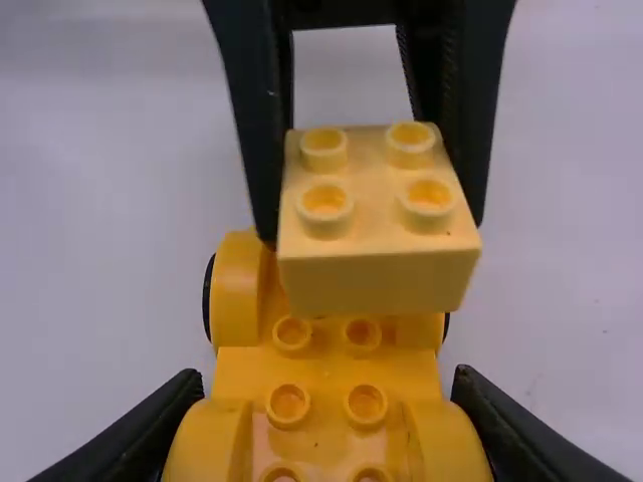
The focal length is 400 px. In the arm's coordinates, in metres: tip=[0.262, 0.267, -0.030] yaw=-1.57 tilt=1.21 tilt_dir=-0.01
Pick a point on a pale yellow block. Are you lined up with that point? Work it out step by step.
Pale yellow block: at (376, 215)
Spot straight below the gripper: (325, 390)
Offset right in the picture: about 0.007 m
Offset up in the picture: about 0.009 m
Picture right, in the arm's axes = (cos(yaw), sin(yaw)) = (cos(-1.57), sin(-1.57)) = (0.001, -1.000)
Picture up, in the arm's axes = (-sin(yaw), cos(yaw)) = (1.000, 0.001)
Move = offset right * picture right + offset up * picture up = 0.007 * (0.001, -1.000) + 0.009 * (1.000, 0.001) = (0.009, -0.007) m
New position = tip + move = (0.262, 0.267) + (0.009, -0.007) = (0.271, 0.260) m
Length of the move = sqrt(0.009^2 + (-0.007)^2) = 0.011 m
Lined up (within 0.02 m)? 0.011 < 0.02, so yes
